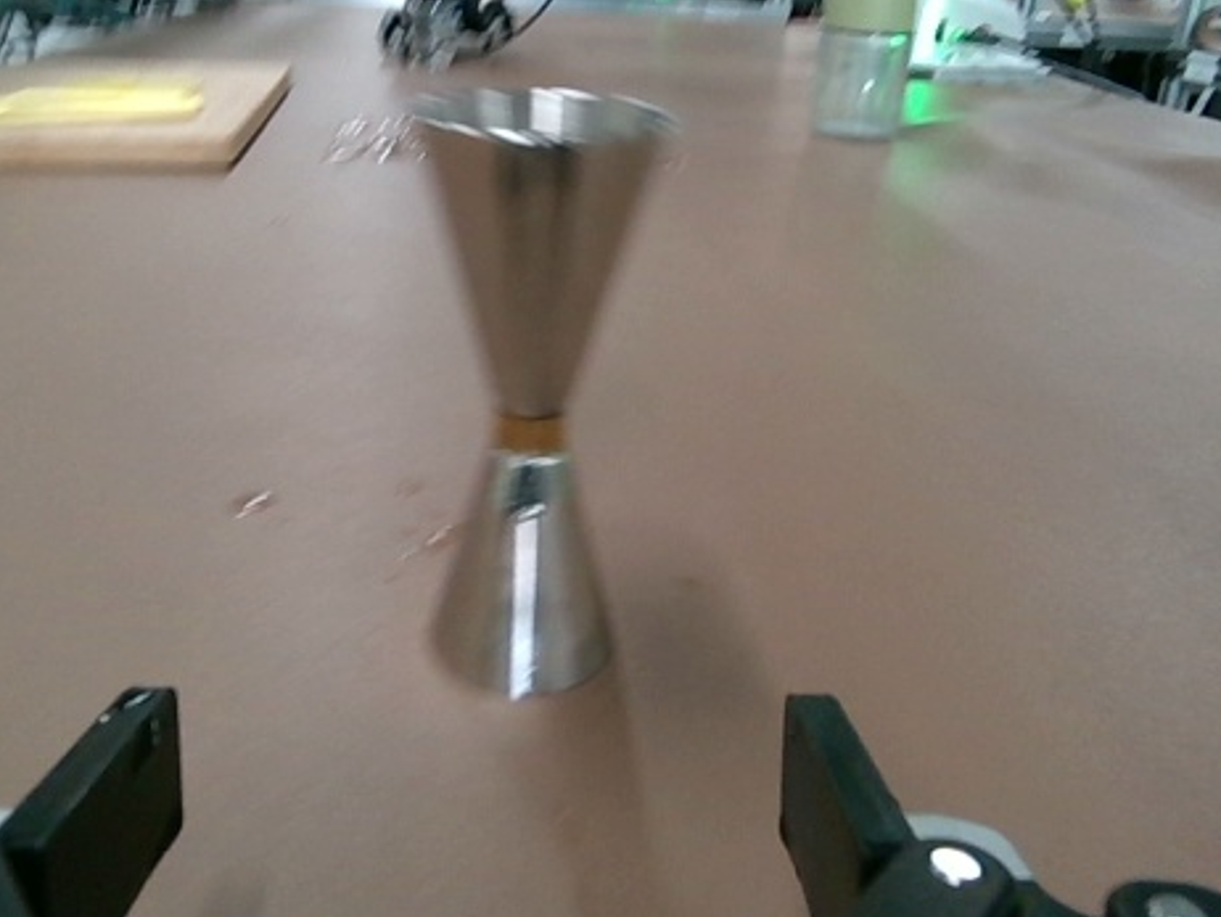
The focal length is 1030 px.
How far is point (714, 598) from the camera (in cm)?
24.4
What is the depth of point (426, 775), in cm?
18.8
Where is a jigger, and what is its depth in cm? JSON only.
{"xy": [537, 167], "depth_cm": 17.6}
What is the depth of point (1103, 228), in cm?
59.5
